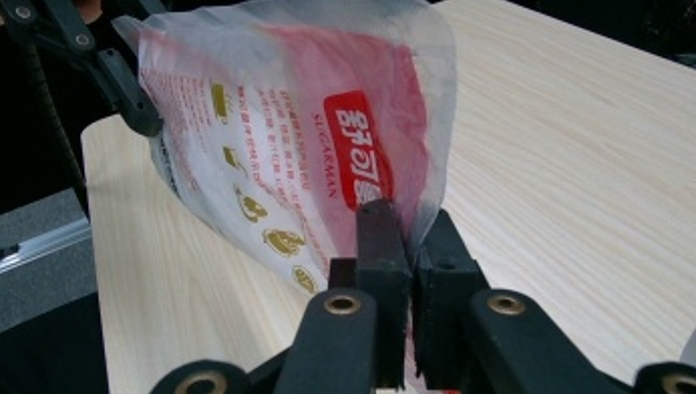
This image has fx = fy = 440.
<question>How far into the scene is point 640,133, counting from the camera? (in mm)</question>
<answer>385 millimeters</answer>
<question>What's the camera depth reading for point 174,244? (in mm)</question>
<answer>364 millimeters</answer>
<question>Tell me the distance from the viewpoint to point 284,95. (in mm)</question>
<answer>142 millimeters</answer>
<question>Camera-to-point 590,232 range? (in mm)</question>
<answer>314 millimeters</answer>
<question>Is the distance from the camera to point 127,258 smaller than the distance from the camera to point 236,318?</question>
<answer>No</answer>
<question>What's the depth of point 57,250 in this frame? (in mm)</question>
<answer>1271 millimeters</answer>
